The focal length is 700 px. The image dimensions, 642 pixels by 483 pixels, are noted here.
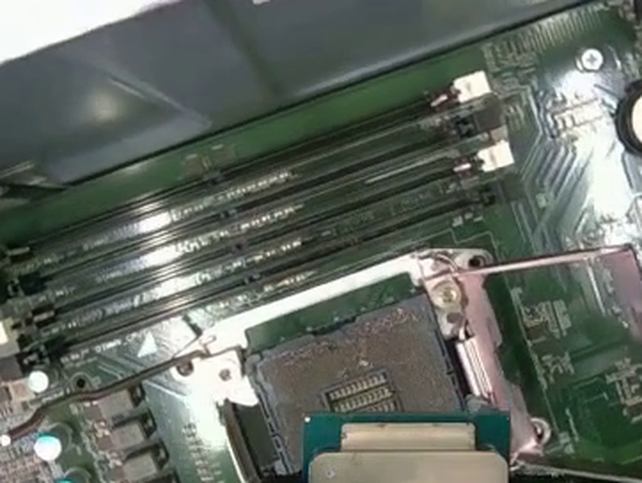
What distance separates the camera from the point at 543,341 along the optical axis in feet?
0.708

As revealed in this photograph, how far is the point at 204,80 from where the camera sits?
147 millimetres

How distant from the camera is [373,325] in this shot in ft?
0.700

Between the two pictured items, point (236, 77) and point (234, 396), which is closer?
point (236, 77)

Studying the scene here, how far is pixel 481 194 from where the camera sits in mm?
202

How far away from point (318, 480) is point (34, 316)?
0.110m

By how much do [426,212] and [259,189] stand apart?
0.051 meters

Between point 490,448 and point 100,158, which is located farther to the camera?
point 100,158

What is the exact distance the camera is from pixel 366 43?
0.561ft

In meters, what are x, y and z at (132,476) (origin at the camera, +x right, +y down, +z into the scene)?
(-0.057, 0.071, 0.218)

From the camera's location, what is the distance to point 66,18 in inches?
2.52

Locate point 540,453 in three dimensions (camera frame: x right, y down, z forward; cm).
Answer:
(6.8, 6.6, 21.3)

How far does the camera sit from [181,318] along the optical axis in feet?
0.718

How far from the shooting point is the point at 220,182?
214mm

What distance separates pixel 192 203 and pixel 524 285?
0.105 m

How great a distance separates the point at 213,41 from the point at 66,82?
2.6cm

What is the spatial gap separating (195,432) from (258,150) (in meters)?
0.089

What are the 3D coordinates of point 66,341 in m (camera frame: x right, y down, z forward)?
(-0.077, 0.030, 0.219)

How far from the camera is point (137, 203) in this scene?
216 millimetres

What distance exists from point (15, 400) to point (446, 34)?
171 millimetres

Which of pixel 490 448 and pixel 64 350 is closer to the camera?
pixel 490 448
